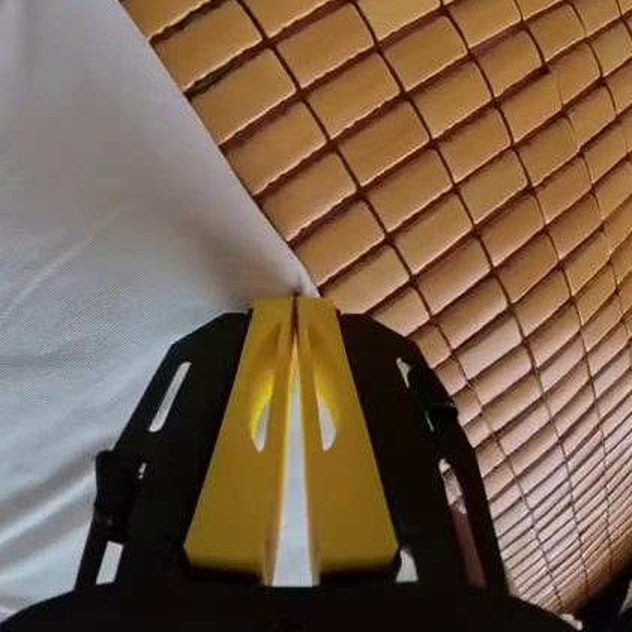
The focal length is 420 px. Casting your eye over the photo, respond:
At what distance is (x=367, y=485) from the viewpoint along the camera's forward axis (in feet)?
0.229

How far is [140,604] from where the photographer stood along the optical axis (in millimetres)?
46

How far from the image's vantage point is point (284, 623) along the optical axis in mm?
46

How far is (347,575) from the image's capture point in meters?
0.059
